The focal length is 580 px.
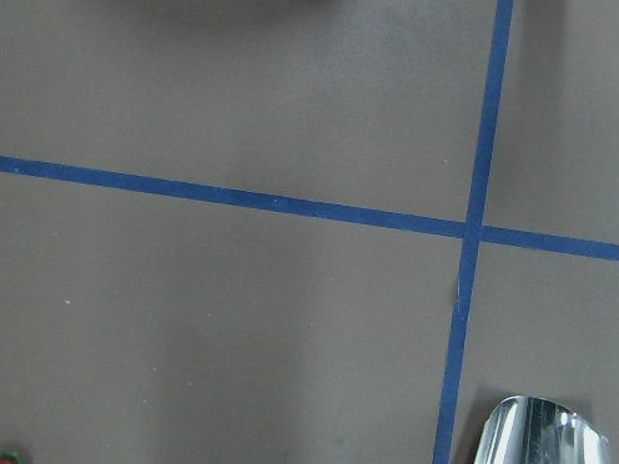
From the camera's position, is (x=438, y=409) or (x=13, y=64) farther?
(x=13, y=64)

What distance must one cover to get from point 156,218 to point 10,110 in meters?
0.116

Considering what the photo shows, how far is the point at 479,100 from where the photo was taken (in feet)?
1.166

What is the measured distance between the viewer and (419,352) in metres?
0.349

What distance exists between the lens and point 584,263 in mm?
347

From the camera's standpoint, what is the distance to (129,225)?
0.361m

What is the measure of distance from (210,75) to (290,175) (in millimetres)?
81

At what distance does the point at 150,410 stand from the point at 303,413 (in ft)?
0.307

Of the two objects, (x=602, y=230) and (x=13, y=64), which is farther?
(x=13, y=64)

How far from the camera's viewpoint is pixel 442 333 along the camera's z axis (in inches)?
13.73

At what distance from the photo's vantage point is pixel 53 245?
14.26 inches

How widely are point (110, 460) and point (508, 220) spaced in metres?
0.284

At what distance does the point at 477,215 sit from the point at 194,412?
0.692 ft

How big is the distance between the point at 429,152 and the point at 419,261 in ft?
0.221

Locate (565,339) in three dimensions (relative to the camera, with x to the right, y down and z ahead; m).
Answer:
(0.155, 0.065, 0.345)

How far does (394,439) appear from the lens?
347 mm

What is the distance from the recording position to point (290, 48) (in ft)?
1.190

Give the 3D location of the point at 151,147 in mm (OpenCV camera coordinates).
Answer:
(-98, -52, 363)

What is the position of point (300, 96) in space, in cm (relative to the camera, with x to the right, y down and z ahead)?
(-0.6, -8.4, 36.1)

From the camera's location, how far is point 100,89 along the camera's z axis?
1.202 feet
